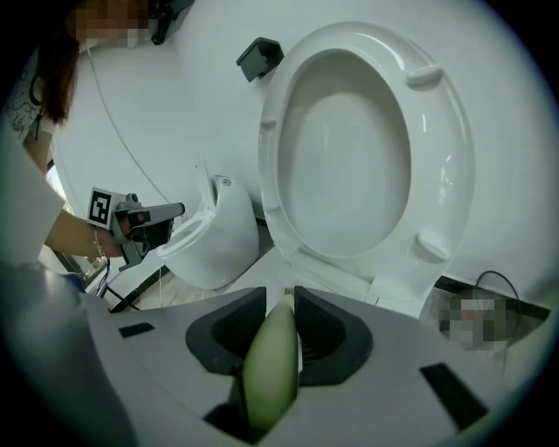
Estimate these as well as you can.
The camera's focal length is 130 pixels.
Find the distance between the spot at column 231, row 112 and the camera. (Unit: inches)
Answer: 26.5
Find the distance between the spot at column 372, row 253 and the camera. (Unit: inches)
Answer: 6.2
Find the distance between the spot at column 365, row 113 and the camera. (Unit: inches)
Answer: 5.4
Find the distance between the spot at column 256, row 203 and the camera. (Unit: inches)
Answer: 43.7
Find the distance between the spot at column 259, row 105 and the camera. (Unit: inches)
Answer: 20.7
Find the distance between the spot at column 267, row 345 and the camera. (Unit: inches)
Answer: 2.6
